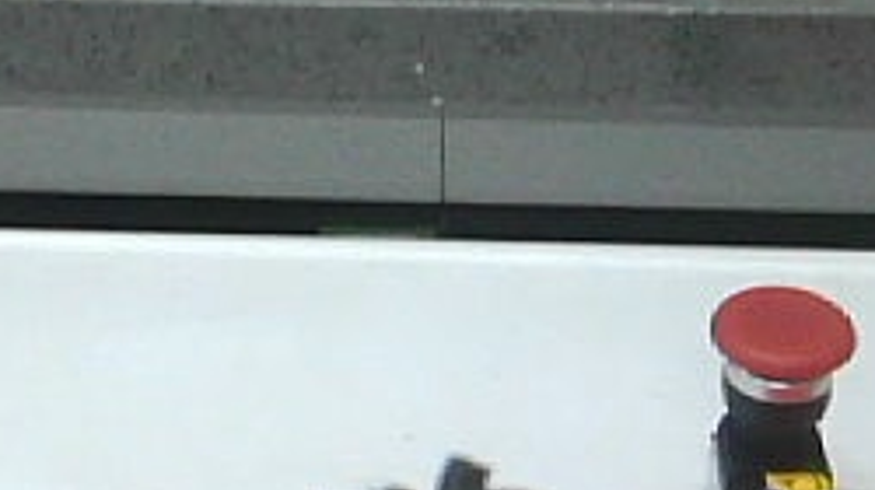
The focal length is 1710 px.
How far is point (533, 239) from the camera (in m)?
0.66
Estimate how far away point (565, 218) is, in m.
0.65
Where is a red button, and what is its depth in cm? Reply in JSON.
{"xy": [771, 330], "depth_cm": 46.5}
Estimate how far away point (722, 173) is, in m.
0.63
